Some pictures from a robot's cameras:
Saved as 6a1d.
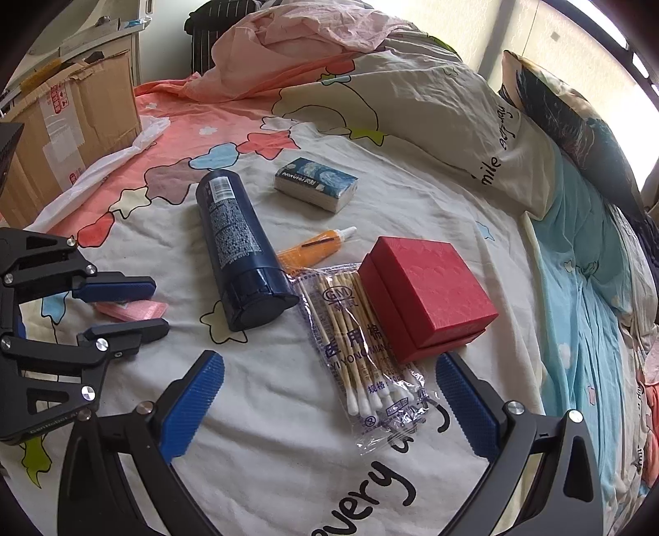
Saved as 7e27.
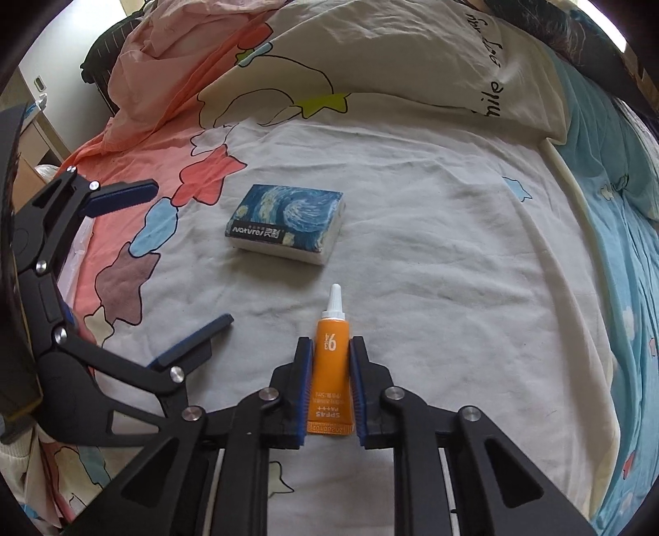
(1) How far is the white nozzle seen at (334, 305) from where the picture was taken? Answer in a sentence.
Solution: The camera is separated from the white nozzle seen at (334, 305) by 12.7 cm.
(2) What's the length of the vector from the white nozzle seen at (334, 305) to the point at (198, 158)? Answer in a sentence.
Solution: The direct distance between the white nozzle seen at (334, 305) and the point at (198, 158) works out to 21.4 cm.
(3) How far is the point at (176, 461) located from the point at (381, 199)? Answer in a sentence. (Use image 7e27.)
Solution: Going straight from the point at (176, 461) to the point at (381, 199) covers 17.3 cm.
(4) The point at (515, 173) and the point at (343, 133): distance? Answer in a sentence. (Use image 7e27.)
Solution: The direct distance between the point at (515, 173) and the point at (343, 133) works out to 16.3 cm.
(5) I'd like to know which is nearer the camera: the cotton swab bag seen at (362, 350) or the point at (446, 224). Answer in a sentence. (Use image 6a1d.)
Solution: Of the cotton swab bag seen at (362, 350) and the point at (446, 224), the one in front from the camera's view is the cotton swab bag seen at (362, 350).
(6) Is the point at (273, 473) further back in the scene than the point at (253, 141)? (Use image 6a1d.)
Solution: no
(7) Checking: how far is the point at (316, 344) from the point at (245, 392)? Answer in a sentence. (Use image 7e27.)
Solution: Between the point at (316, 344) and the point at (245, 392), the distance is 4.9 cm.
